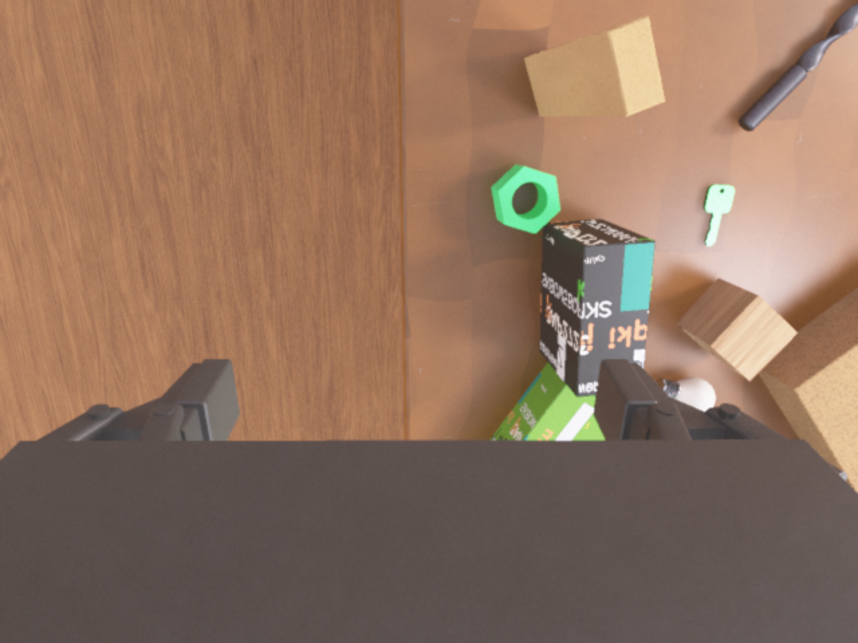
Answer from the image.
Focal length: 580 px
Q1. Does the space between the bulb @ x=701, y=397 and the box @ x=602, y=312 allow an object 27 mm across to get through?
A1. Yes

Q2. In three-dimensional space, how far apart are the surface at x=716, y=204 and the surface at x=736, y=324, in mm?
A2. 87

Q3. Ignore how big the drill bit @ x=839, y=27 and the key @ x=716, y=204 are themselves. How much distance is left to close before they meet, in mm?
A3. 37

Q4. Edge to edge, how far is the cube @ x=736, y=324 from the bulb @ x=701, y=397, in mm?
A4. 19

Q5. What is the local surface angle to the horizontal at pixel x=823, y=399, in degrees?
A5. 0

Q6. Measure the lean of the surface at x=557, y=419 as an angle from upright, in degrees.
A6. 90

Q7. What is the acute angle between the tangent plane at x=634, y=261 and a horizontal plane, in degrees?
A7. 0

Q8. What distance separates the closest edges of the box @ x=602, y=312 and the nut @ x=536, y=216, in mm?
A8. 5

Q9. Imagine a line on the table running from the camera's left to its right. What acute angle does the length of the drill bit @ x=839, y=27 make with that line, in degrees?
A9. 47

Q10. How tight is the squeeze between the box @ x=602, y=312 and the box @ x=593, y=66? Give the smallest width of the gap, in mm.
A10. 71

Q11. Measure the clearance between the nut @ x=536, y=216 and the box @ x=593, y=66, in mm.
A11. 33

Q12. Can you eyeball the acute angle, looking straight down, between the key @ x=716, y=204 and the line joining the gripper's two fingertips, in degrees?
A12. 86

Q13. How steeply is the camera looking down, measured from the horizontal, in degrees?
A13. 69

